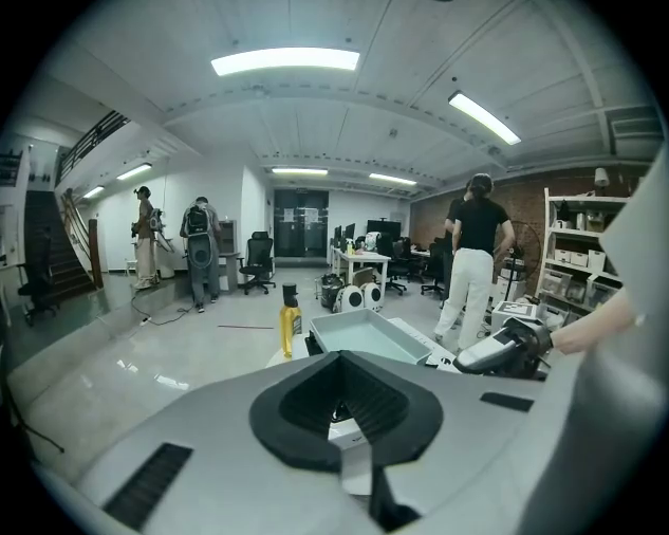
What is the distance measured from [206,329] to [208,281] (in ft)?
2.986

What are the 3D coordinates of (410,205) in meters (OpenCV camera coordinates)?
(2.590, -2.133, 4.959)

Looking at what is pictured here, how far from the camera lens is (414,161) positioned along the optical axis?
9.362ft

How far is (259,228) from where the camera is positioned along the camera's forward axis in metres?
3.479

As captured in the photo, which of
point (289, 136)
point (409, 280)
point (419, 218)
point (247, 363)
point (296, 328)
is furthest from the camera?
point (419, 218)

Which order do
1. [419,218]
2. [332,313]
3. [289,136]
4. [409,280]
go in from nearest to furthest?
1. [332,313]
2. [289,136]
3. [409,280]
4. [419,218]

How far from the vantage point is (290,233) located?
4.643 meters

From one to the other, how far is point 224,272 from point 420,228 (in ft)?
16.838

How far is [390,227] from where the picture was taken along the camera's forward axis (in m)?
4.769

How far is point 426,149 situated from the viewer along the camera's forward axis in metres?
2.323

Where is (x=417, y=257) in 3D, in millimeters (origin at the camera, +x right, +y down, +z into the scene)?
(2245, -280, 3992)

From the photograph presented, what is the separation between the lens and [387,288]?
3.060 metres

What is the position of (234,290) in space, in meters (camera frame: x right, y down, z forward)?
(-1.781, 0.394, 2.546)

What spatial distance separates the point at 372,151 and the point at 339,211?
2.140 meters

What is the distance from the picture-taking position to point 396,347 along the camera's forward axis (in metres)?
0.289

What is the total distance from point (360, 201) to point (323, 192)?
117.0 centimetres

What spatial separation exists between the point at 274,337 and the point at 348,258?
4.207 feet

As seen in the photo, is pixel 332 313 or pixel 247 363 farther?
pixel 332 313

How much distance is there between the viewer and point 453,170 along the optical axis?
2.820 metres

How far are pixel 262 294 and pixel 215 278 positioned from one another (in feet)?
2.590

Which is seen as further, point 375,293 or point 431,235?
point 431,235

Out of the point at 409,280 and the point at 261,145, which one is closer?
the point at 261,145

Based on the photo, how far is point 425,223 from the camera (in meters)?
4.329
